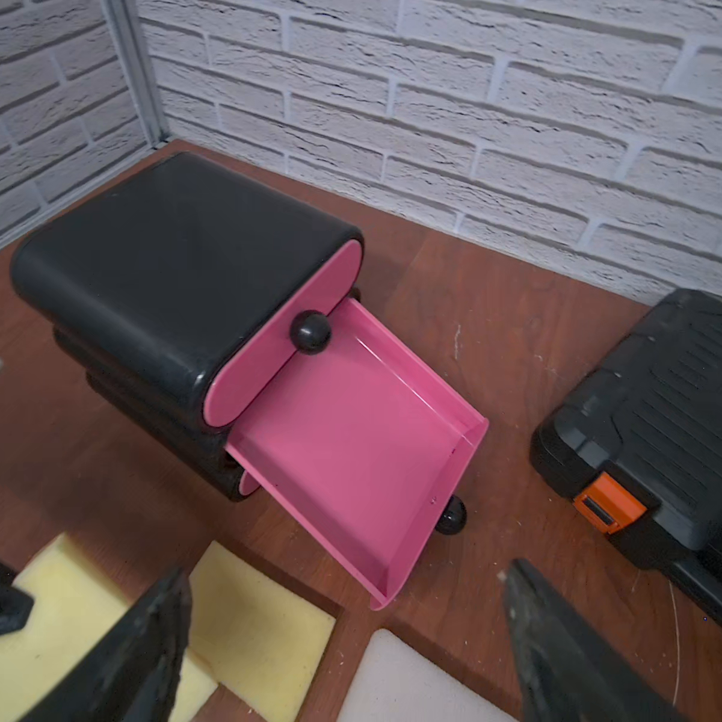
Q1. For the yellow sponge at 259,633, what's the left/right correction for the gripper? Answer in a sentence.
A1. Compared with the fingertips, the yellow sponge at 259,633 sits off to the side by 0.07 meters to the left.

Q2. Is the yellow sponge at 259,633 higher or lower than the gripper's aim point in the wrist camera, and by what distance? Answer in a sentence.
A2. In the gripper frame, the vertical correction needed to align with the yellow sponge at 259,633 is 0.22 meters down.

Q3. find the forward offset of the yellow sponge at 259,633 from the fingertips along the gripper's axis
Answer in a sentence.
A3. Depth-wise, along the approach, the yellow sponge at 259,633 lies in front of the fingers by 0.12 meters.

